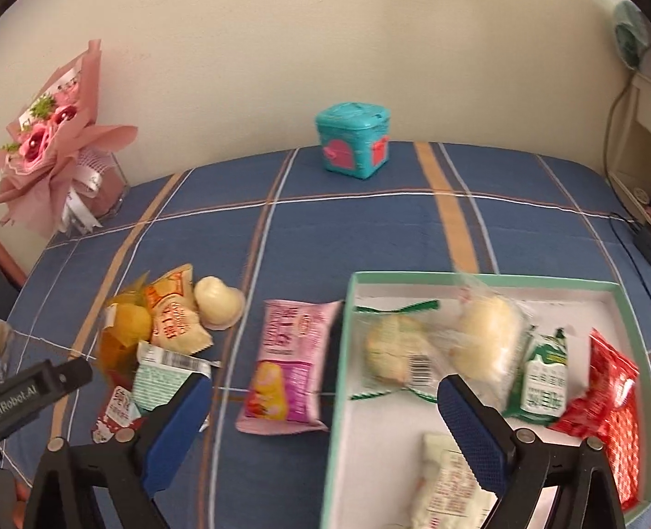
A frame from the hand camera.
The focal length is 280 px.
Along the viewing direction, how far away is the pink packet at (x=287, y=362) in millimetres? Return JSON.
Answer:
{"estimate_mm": 174}
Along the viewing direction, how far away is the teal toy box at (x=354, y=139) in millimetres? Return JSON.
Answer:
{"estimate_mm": 316}
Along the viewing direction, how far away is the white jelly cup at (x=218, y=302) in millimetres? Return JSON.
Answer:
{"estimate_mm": 229}
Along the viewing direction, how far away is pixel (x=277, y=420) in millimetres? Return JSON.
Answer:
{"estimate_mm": 159}
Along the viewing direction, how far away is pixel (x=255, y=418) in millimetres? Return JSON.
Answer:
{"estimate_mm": 164}
